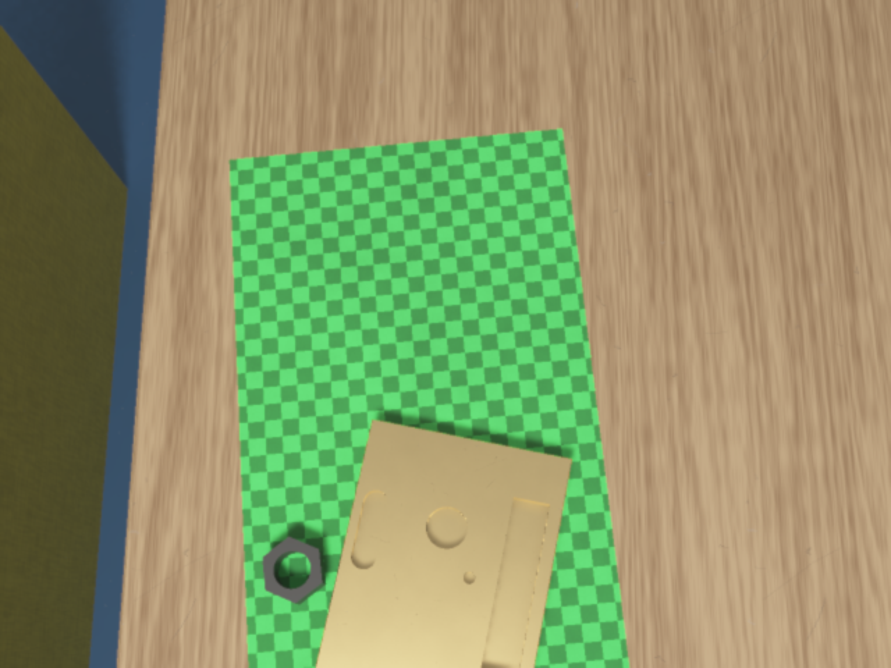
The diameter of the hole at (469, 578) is 0.007 m.
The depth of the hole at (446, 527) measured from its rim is 0.007 m.
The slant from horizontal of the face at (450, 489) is 0°.
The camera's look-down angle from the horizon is 74°.
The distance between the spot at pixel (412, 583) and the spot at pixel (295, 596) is 0.065 m.
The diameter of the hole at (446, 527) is 0.023 m.
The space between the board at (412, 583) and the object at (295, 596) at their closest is 0.007 m.
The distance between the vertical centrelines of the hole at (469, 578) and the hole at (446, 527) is 0.030 m.
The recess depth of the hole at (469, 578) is 0.005 m.
